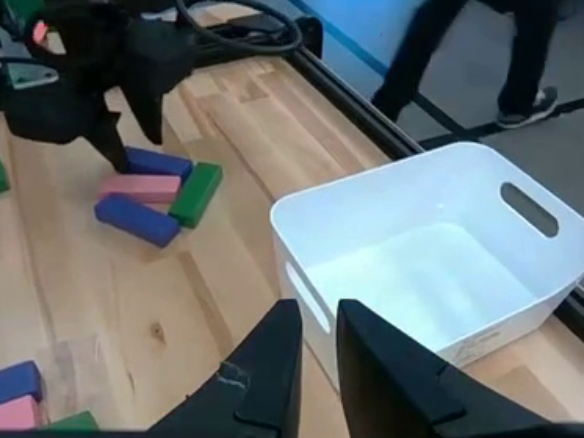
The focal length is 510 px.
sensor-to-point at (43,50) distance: 41.6 centimeters.
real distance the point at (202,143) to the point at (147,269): 17.8 centimeters.
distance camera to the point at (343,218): 39.3 centimeters.
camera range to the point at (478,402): 6.4 centimeters.
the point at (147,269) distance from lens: 40.9 centimeters.
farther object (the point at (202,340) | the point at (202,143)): The point at (202,143).
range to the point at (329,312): 29.2 centimeters.
